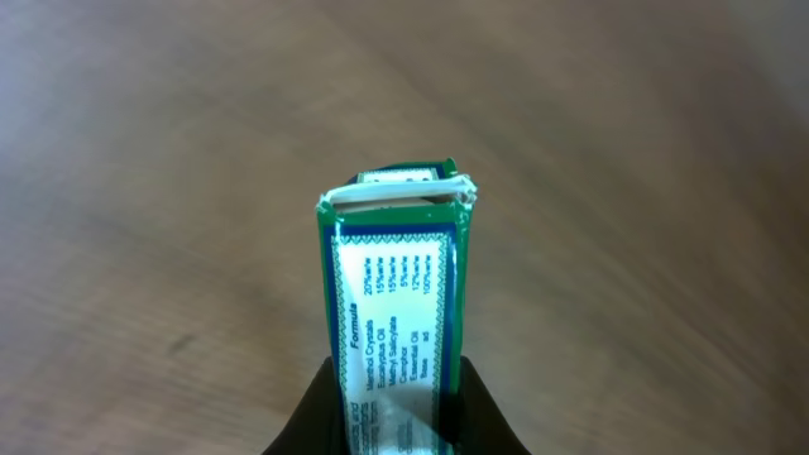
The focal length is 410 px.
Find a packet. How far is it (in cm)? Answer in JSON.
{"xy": [395, 219], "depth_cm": 5.8}
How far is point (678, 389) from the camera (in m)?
0.250
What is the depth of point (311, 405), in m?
0.069
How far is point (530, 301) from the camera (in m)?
0.192
